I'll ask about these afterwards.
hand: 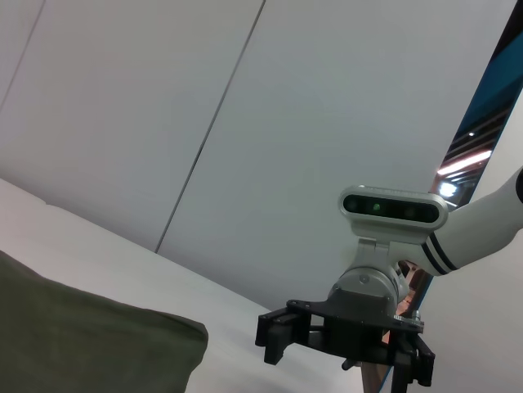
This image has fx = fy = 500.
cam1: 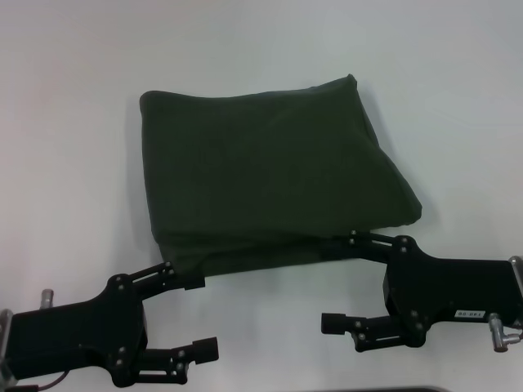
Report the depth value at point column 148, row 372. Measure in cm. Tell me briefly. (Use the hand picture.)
Looking through the camera, point column 148, row 372 is about 37.9 cm away.
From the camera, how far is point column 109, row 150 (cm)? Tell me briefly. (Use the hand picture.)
Looking through the camera, point column 109, row 150 is about 87.1 cm away.
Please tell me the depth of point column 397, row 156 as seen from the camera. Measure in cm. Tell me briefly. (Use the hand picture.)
Point column 397, row 156 has a depth from the camera of 81.4 cm.
